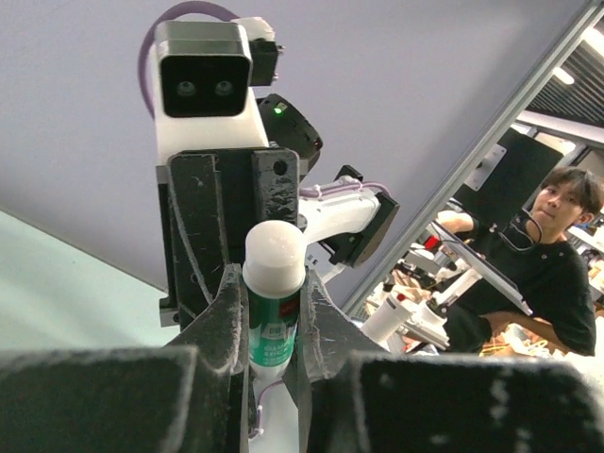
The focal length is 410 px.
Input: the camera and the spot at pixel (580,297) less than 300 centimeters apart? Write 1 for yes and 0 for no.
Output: 1
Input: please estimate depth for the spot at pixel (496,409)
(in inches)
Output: About 1.2 inches from the camera.
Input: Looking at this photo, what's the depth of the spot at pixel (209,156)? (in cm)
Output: The depth is 19.4 centimeters.
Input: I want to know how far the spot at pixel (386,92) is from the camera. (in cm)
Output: It's 79.0 centimeters away.
